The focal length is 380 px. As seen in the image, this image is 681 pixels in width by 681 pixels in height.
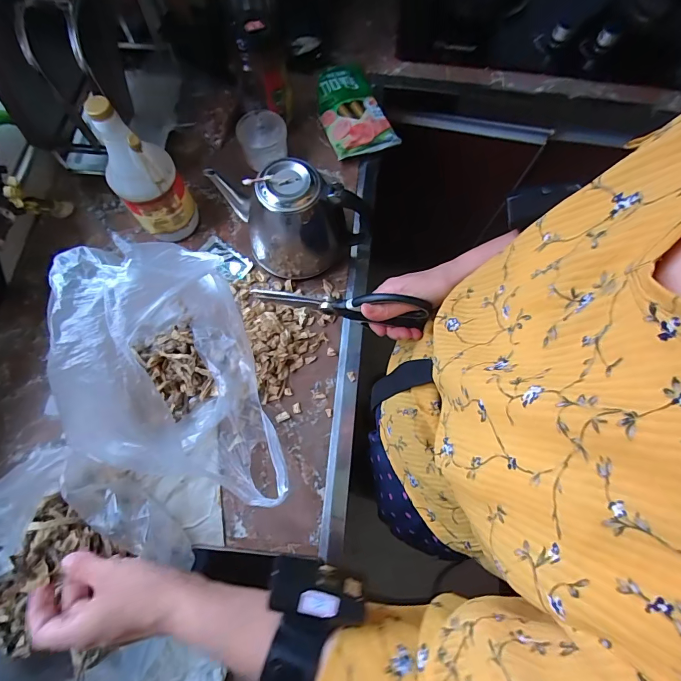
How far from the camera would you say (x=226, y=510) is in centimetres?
49.5

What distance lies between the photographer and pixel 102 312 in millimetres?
341

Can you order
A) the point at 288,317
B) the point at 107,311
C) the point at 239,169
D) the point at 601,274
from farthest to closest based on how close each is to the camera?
the point at 239,169, the point at 288,317, the point at 107,311, the point at 601,274

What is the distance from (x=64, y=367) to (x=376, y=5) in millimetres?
913

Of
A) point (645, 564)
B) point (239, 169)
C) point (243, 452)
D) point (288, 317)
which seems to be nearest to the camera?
point (645, 564)

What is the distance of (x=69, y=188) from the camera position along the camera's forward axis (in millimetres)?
638

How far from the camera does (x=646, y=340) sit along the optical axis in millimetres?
162

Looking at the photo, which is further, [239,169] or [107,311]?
[239,169]

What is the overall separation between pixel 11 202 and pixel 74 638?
54.5cm

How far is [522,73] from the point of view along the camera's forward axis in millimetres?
759

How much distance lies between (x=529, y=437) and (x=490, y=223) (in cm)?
96.1

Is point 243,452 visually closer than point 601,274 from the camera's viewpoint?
No

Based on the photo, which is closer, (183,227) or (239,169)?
(183,227)

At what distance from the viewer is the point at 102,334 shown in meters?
0.35

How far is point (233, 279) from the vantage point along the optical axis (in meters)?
0.59

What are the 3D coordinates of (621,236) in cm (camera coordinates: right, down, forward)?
(14.9, -5.5, 20.1)

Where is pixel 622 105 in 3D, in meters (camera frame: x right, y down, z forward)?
(0.560, -0.467, 0.751)

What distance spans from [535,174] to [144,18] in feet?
2.79

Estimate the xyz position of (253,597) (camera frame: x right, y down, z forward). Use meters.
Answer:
(-0.069, 0.203, 0.298)

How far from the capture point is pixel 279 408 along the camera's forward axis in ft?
1.75

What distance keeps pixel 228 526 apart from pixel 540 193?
518 millimetres

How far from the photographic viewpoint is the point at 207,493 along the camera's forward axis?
496mm

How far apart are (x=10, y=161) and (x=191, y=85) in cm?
31.8
